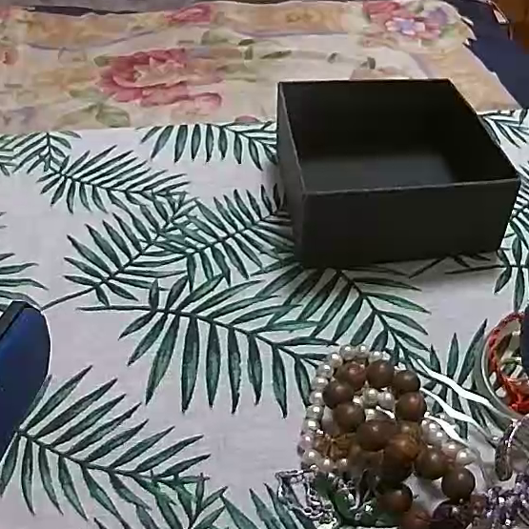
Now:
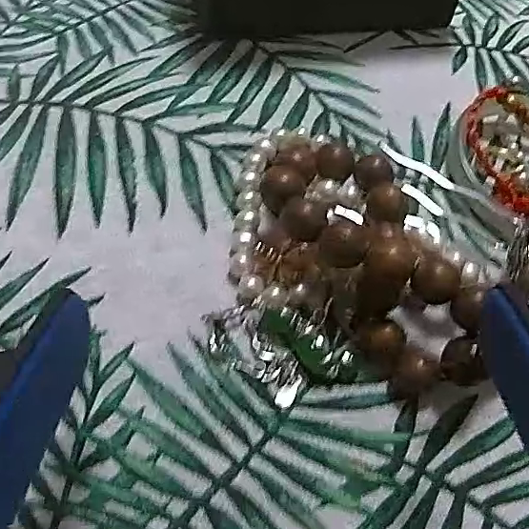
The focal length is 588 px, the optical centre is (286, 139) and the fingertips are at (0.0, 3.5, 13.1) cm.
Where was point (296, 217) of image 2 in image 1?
[343, 416]
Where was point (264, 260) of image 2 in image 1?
[322, 440]
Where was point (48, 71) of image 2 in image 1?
[179, 286]
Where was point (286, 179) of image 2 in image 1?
[340, 389]
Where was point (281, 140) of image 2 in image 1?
[347, 354]
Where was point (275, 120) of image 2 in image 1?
[346, 337]
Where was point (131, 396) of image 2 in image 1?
[220, 520]
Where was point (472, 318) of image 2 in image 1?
[455, 491]
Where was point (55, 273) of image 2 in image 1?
[178, 436]
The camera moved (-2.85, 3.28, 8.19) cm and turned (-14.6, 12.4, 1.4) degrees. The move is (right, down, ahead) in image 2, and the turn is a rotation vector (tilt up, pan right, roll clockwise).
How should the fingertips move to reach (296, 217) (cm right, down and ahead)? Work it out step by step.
Match in image 1: (343, 416)
Lens distortion: too large to triangulate
Depth by eye ≈ 16.8 cm
Right of the camera = (x - centre x) × depth / focal length = (296 - 286) × 16.8 / 588 = 0.3 cm
Down from the camera = (y - centre y) × depth / focal length = (217 - 139) × 16.8 / 588 = 2.2 cm
Offset = (right, down, depth) - fingertips = (0.3, 2.2, 16.8) - (0.0, 3.5, 13.1) = (0.3, -1.3, 3.7) cm
Is that point where the fingertips would close? no
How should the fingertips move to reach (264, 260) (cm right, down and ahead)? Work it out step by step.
Match in image 1: (322, 440)
Lens distortion: too large to triangulate
Depth by eye ≈ 17.4 cm
Right of the camera = (x - centre x) × depth / focal length = (264 - 286) × 17.4 / 588 = -0.7 cm
Down from the camera = (y - centre y) × depth / focal length = (260 - 139) × 17.4 / 588 = 3.6 cm
Offset = (right, down, depth) - fingertips = (-0.7, 3.6, 17.4) - (0.0, 3.5, 13.1) = (-0.7, 0.1, 4.3) cm
Is that point where the fingertips would close? no
